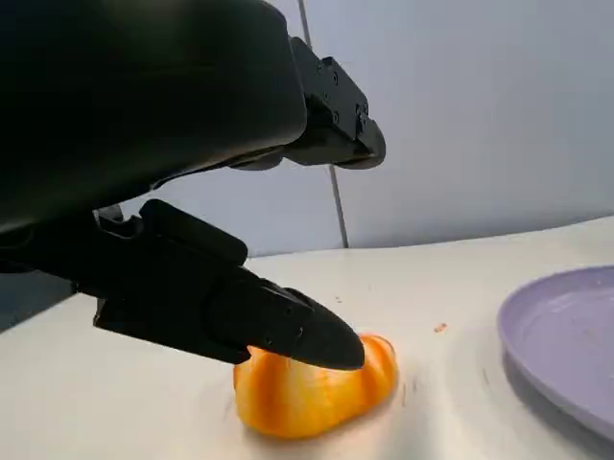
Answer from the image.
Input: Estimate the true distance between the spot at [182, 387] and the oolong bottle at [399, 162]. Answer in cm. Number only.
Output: not visible
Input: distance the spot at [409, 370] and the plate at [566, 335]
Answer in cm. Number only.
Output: 11.0
